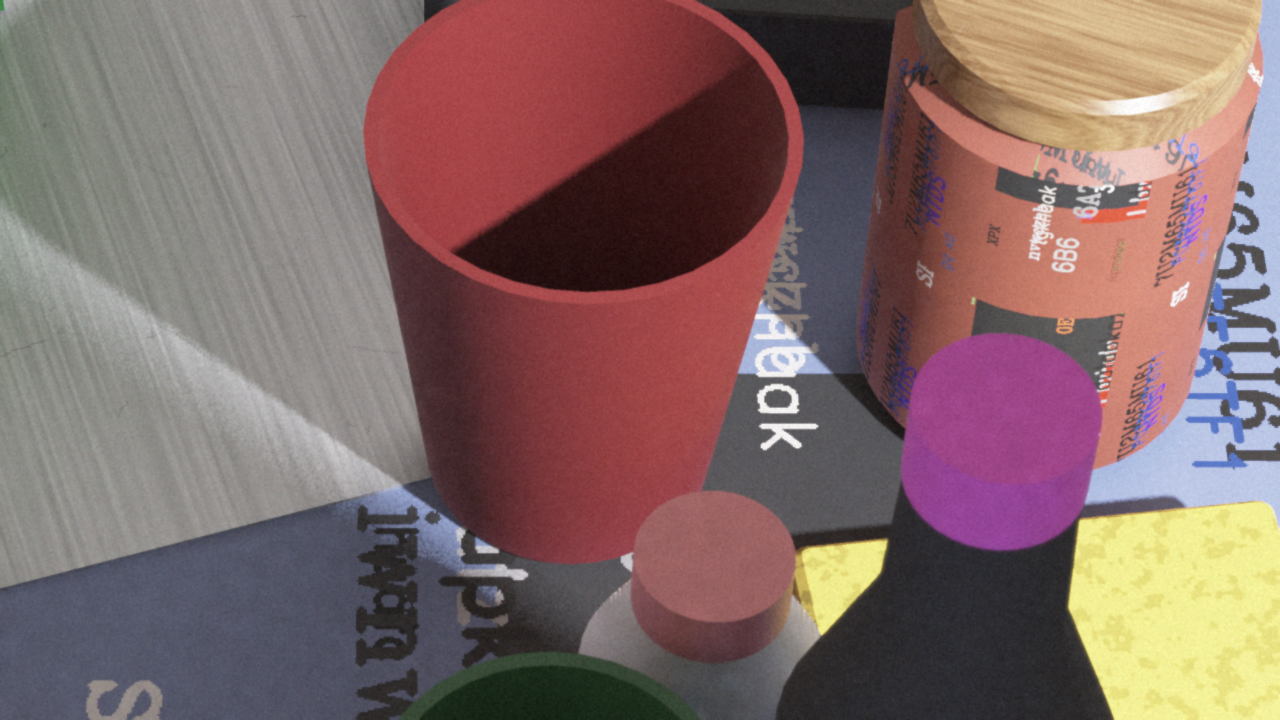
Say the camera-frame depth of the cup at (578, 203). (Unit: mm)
934 mm.
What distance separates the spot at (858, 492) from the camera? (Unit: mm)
946 mm.
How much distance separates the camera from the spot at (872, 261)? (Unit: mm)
935 mm.
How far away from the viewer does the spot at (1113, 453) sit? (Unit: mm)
943 mm.
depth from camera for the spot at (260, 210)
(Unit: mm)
988 mm.
